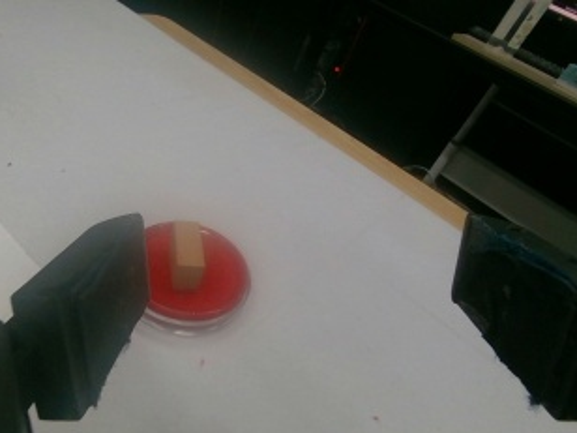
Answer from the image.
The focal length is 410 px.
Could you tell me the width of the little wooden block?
Approx. 0.7 inches.

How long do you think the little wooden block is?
Approx. 1.5 inches.

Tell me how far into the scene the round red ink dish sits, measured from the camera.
Approx. 8.7 inches.

